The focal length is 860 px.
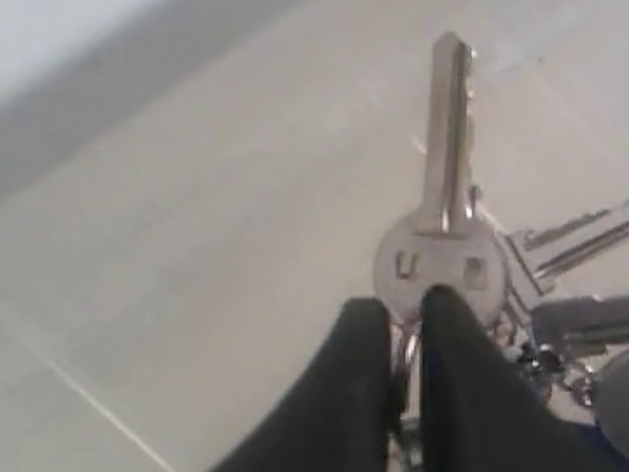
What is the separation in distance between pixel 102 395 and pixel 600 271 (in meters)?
0.18

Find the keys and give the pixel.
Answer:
(449, 177)

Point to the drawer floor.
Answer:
(168, 257)

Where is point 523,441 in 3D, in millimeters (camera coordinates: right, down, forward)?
(20, 20, 82)

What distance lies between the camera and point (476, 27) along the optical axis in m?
0.32

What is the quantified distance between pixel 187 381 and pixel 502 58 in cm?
16.4

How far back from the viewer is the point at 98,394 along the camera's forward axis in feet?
1.01

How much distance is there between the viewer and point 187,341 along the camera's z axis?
308 mm

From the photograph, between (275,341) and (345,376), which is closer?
(345,376)

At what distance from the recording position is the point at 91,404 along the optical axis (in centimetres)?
30.6

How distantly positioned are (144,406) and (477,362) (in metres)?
0.23

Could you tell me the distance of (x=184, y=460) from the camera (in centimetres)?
30.3

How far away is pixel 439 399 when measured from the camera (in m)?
0.10

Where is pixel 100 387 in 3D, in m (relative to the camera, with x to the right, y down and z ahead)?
(-0.072, 0.051, 0.307)

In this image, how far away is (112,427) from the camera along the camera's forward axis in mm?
306

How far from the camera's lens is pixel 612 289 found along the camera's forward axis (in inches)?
11.95
